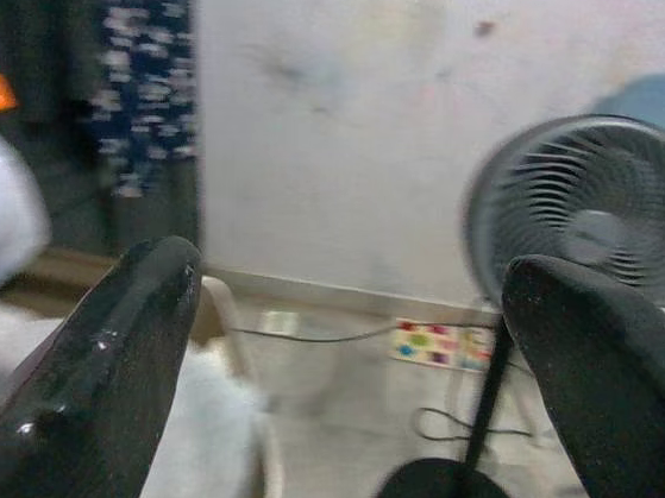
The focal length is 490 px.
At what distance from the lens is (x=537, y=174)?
20.98 inches

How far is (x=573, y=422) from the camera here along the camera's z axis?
0.264 feet

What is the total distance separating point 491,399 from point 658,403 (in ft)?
2.490

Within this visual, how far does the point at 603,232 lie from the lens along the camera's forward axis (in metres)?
0.538

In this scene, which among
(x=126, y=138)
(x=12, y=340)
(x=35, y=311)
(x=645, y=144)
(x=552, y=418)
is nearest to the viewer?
(x=552, y=418)

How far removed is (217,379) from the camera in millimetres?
258

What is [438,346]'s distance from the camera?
4.477 ft

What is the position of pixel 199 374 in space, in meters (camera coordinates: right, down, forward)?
(-0.070, 0.066, 0.255)

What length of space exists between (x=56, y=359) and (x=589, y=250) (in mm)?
580

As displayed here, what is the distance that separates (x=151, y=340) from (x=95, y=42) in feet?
2.900

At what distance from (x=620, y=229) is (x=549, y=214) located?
79mm

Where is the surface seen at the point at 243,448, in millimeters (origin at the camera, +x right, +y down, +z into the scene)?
(-43, 97, 236)

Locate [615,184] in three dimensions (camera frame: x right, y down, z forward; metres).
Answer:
(0.309, -0.071, 0.533)

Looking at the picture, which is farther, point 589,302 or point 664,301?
point 664,301

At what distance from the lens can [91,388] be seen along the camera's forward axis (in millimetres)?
58

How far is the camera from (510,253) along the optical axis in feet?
1.851

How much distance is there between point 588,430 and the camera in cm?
7.7

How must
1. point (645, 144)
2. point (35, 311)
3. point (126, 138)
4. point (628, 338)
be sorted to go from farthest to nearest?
1. point (126, 138)
2. point (645, 144)
3. point (35, 311)
4. point (628, 338)

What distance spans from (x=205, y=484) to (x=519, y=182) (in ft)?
1.481

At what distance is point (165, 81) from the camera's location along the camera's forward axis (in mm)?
1003

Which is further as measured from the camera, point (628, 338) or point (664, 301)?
point (664, 301)

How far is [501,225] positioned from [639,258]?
15.8 cm

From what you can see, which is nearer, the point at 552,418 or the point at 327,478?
the point at 552,418
